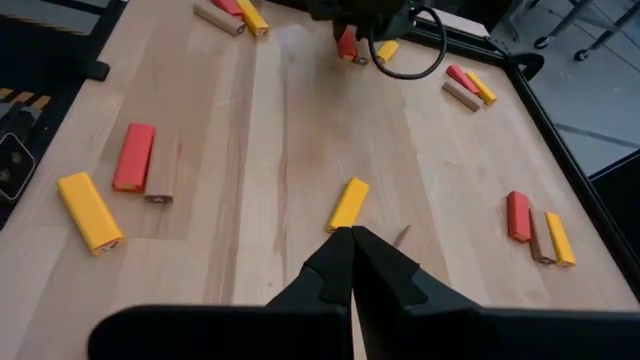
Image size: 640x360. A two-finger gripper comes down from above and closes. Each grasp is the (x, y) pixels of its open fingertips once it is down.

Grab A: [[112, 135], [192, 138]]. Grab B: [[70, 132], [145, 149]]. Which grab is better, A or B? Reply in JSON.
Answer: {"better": "A", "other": "finger_hits_object"}

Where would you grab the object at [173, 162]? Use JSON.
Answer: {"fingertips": [[108, 159], [188, 169]]}

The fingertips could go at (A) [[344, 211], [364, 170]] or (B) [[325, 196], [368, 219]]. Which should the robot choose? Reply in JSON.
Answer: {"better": "B", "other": "finger_hits_object"}

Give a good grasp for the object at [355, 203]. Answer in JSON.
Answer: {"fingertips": [[329, 198], [364, 217]]}

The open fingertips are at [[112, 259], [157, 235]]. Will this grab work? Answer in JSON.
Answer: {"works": false, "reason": "slips"}

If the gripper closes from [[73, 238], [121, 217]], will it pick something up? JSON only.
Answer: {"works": true}

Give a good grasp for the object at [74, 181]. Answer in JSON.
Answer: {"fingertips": [[60, 227], [119, 202]]}

